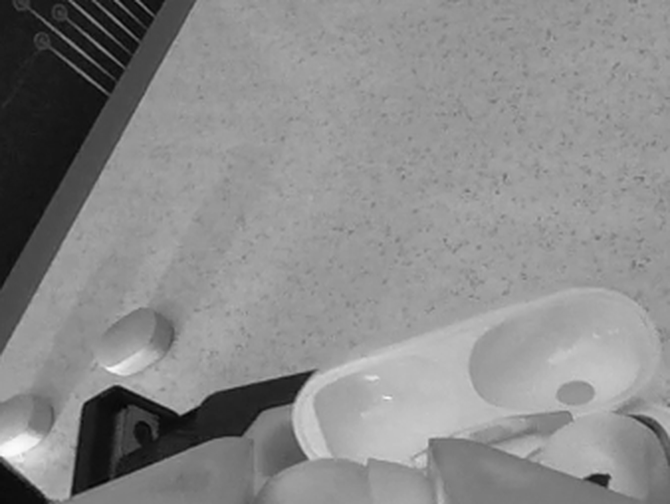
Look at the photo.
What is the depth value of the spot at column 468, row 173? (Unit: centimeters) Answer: ~52.6 cm
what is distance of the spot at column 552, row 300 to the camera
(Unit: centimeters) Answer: ~11.8 cm
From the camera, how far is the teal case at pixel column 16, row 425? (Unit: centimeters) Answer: ~61.8 cm
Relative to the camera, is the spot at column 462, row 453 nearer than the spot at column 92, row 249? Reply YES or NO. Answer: YES
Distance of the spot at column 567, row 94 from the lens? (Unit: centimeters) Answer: ~51.2 cm
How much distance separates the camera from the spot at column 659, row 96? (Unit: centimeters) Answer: ~47.6 cm
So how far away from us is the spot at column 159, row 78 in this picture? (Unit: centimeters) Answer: ~79.6 cm
